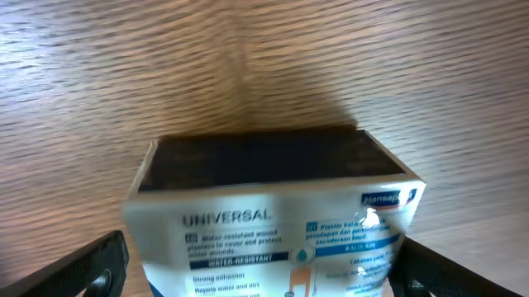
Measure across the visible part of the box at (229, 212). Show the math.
Physical span ≈ 7.6 cm
Endpoints: (122, 212), (415, 212)
Span in pixels = 415 - 122 = 293 px
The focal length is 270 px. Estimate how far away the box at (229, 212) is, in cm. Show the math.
Distance = focal length · physical span / span in pixels = 270 · 7.6 / 293 = 7.0 cm
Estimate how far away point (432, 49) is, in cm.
9.3
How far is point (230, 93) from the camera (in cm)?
9.1
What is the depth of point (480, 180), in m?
0.128
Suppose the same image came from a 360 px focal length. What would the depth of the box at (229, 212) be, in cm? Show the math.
Distance = focal length · physical span / span in pixels = 360 · 7.6 / 293 = 9.3 cm
